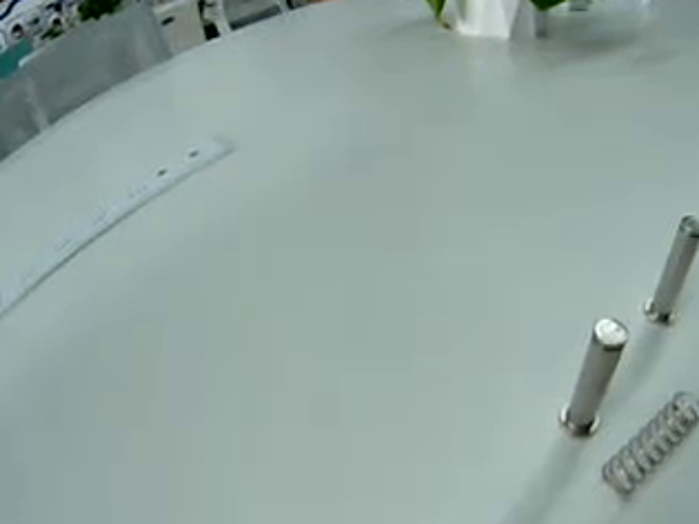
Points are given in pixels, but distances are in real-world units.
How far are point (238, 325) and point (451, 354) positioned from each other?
113 millimetres

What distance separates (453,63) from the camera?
0.51m

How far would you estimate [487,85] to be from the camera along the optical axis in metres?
0.44

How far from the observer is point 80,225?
0.39m

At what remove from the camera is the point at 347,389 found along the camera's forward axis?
20.0cm

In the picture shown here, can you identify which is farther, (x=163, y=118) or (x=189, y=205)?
(x=163, y=118)

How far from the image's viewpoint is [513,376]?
0.19 metres

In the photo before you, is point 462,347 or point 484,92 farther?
point 484,92

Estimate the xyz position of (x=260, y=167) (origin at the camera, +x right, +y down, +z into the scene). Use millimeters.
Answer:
(-73, -78, 376)

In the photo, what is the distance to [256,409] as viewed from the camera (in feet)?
0.66

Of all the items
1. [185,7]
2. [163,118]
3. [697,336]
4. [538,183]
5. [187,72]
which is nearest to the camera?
[697,336]

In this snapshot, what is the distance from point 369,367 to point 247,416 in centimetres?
6.0

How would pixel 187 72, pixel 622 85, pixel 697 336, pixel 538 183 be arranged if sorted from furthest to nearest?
pixel 187 72 → pixel 622 85 → pixel 538 183 → pixel 697 336

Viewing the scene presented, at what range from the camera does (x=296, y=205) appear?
32.0 cm

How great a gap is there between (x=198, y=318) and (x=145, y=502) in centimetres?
10.7

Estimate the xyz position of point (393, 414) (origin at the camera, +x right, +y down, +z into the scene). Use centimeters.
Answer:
(1.8, 6.2, 18.6)

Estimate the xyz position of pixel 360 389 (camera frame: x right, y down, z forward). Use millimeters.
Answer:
(4, 55, 198)

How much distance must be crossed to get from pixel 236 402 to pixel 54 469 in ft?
0.38

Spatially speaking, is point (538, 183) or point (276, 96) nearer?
point (538, 183)

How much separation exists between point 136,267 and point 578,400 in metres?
0.29

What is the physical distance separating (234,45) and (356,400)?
0.82m

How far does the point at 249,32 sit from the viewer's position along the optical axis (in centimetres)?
89.6

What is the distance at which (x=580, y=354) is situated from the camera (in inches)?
7.40
